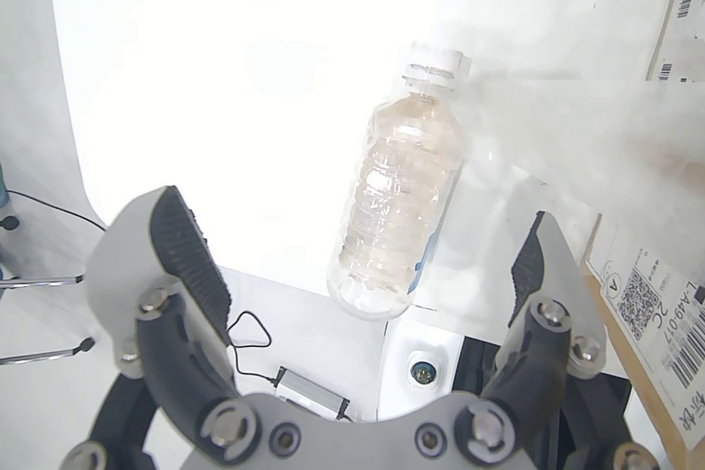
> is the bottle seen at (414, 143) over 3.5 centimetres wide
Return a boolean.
true
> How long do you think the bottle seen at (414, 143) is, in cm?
17.4 centimetres
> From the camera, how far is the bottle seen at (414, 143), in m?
0.195 metres
